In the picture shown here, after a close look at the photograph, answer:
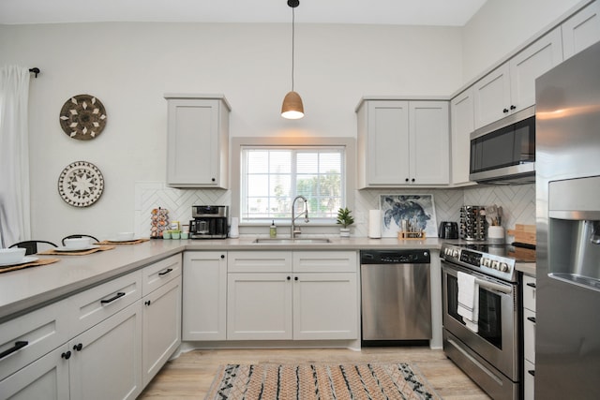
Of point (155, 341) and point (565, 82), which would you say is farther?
point (155, 341)

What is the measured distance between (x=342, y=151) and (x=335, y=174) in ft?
0.90

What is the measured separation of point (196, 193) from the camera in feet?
10.4

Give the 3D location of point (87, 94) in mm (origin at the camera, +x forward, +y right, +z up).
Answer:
(3199, -2297, 1146)

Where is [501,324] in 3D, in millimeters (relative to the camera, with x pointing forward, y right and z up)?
(1772, 1205, -747)

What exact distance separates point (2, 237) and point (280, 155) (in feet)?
9.53

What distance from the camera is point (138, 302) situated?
177 cm

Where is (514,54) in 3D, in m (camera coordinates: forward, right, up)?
(2.04, 1.48, 1.00)

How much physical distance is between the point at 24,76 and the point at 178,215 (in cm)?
216

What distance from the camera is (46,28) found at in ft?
10.5

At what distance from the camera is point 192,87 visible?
3.23 metres

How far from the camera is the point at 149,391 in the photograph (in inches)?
77.8

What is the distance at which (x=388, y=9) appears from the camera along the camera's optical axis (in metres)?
3.05

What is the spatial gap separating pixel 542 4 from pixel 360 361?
313cm

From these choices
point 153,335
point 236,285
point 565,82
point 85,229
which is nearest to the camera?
point 565,82

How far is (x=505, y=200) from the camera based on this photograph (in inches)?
103

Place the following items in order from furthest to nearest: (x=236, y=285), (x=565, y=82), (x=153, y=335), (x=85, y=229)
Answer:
(x=85, y=229) > (x=236, y=285) > (x=153, y=335) > (x=565, y=82)

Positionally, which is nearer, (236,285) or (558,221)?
(558,221)

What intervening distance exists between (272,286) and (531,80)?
2384mm

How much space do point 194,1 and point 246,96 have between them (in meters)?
0.99

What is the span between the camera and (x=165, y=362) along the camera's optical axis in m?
2.25

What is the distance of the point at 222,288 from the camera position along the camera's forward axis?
8.24 ft

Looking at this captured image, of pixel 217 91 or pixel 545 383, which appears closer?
pixel 545 383
